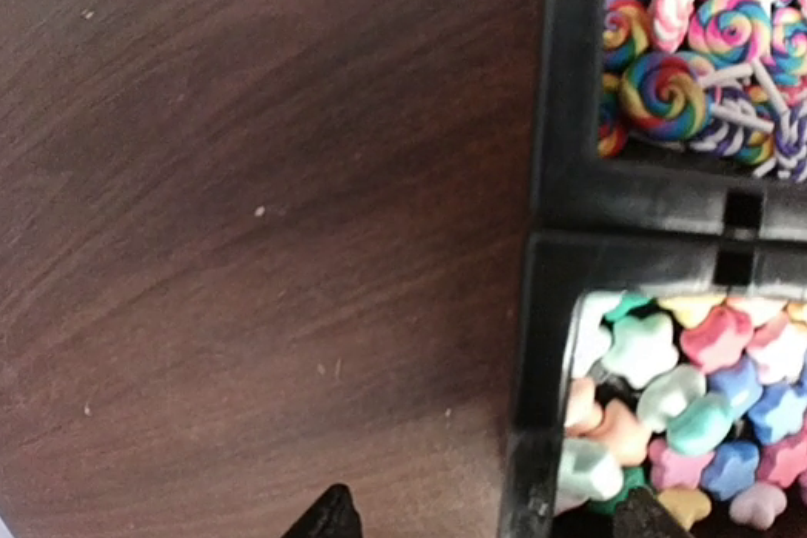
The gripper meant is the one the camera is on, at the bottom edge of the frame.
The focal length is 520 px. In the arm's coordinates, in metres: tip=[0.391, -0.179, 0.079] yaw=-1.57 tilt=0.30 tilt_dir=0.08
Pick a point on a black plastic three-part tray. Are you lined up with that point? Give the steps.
Black plastic three-part tray: pixel (655, 222)
Going straight down, the gripper lands at: (486, 514)
Error right in the picture ≈ 0.026 m
Error up in the picture ≈ 0.058 m
Picture right, in the arm's axes = (cos(yaw), sin(yaw)) = (cos(-1.57), sin(-1.57)) = (0.001, -1.000)
Picture up, in the arm's axes = (-sin(yaw), cos(yaw)) = (1.000, 0.001)
Move = error right × picture right + error up × picture up = 0.026 × (0.001, -1.000) + 0.058 × (1.000, 0.001) = (0.058, -0.026) m
New position = tip + move = (0.391, -0.179) + (0.058, -0.026) = (0.449, -0.205) m
Distance to move = √(0.058² + (-0.026)²) = 0.064 m
Lined up (within 0.02 m)? 0.064 ≥ 0.02, so no
